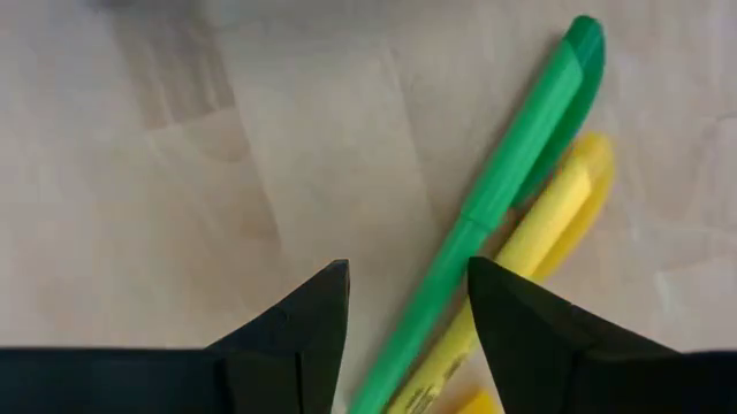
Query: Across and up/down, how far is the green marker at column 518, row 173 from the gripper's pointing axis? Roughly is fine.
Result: Right 3 cm, up 3 cm
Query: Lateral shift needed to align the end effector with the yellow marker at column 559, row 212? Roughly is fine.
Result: Right 5 cm
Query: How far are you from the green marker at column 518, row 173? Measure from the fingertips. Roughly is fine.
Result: 4 cm
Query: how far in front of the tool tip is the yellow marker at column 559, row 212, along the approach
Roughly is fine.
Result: 1 cm
